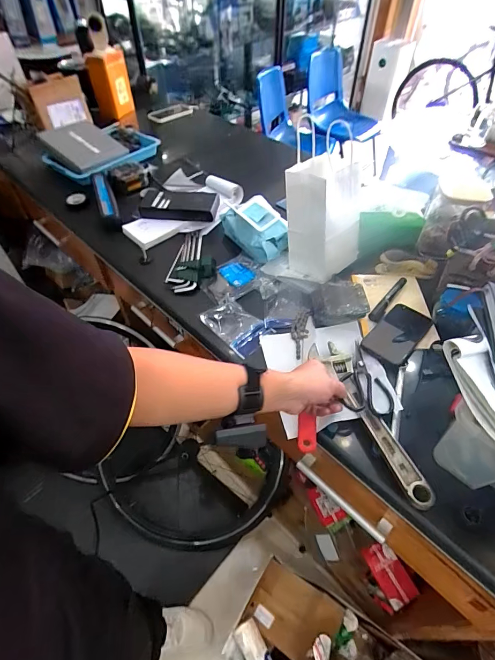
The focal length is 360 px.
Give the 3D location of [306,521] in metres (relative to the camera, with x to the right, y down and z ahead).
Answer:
(0.200, 0.647, 1.216)

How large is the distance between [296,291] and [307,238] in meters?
0.12

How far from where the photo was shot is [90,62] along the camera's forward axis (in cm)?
141.0

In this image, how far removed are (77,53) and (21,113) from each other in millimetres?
352

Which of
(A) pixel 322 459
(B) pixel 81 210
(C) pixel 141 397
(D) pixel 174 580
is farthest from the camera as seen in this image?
(D) pixel 174 580

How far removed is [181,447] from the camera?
1.31m

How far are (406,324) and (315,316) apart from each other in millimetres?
211

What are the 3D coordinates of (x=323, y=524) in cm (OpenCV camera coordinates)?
(24.2, 61.9, 114.8)

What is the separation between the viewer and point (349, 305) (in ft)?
2.32

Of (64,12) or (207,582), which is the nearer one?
(207,582)

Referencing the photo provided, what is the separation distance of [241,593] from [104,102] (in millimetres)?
2057

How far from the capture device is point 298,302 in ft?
2.51

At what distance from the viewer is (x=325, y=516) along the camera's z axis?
1.15m

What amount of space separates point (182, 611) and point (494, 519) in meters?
0.98

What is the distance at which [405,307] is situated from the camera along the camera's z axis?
2.529 ft

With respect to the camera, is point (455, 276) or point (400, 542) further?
point (455, 276)

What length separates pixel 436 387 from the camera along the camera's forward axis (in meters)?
0.66

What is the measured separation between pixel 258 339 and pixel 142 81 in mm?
1710

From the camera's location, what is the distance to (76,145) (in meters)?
1.15

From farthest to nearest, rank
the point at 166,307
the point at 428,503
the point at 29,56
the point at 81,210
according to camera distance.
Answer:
the point at 29,56 > the point at 81,210 > the point at 166,307 > the point at 428,503

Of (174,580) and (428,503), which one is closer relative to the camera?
(428,503)

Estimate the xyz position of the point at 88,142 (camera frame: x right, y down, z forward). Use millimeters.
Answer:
(-492, -580, 1114)

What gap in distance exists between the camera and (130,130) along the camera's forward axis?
1267 mm
